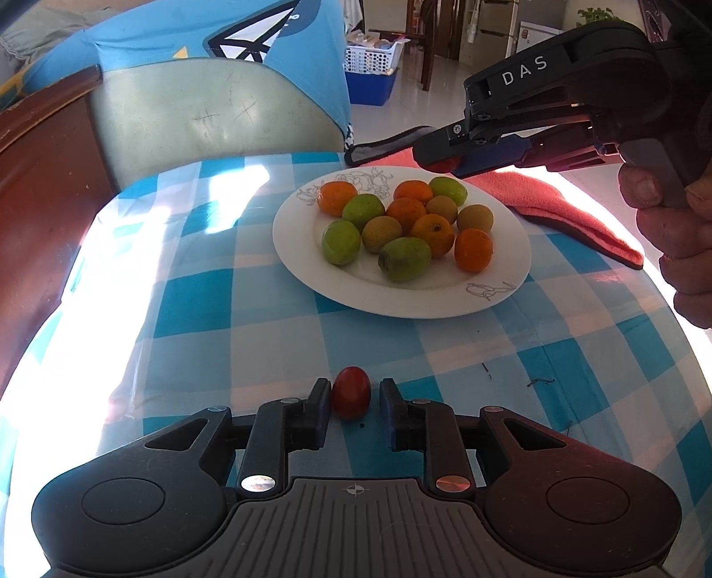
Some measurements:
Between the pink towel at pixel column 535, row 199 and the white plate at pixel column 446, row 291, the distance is 0.168 metres.
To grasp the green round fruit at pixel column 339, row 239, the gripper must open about 0.027 metres.
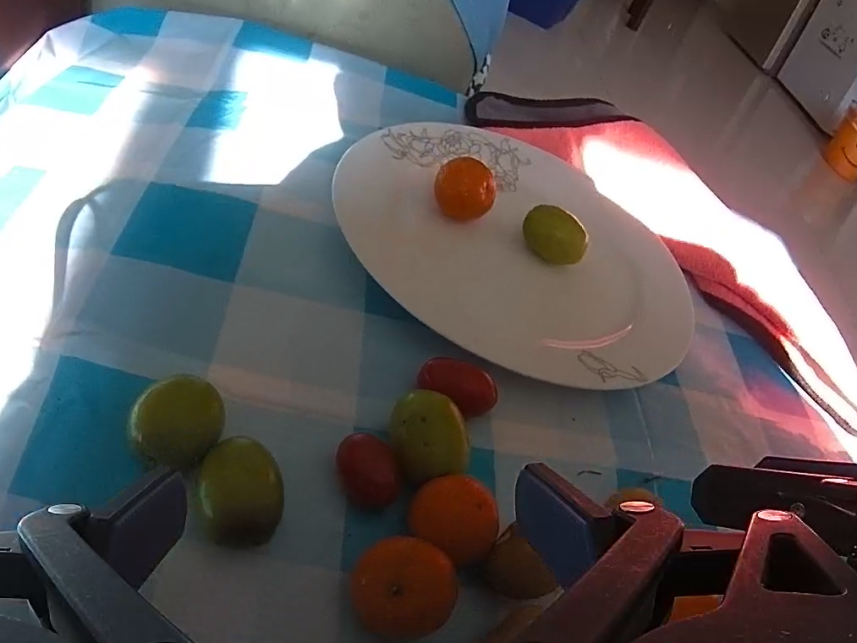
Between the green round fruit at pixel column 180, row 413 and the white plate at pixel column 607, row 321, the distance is 0.214 metres.
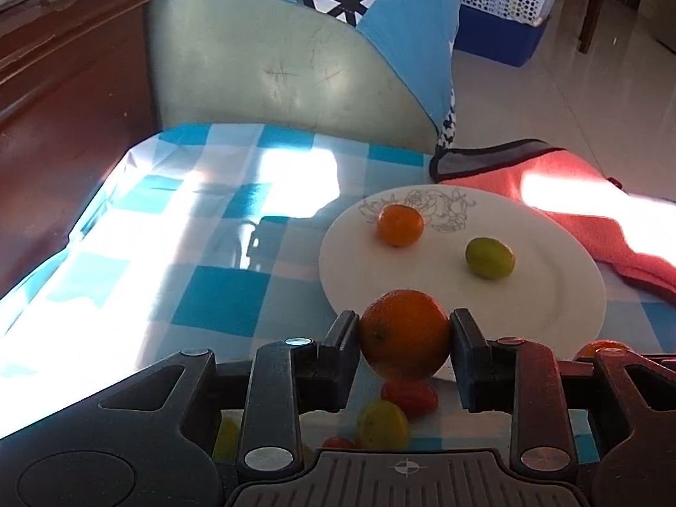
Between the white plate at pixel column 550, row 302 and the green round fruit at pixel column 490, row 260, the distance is 0.053 metres.
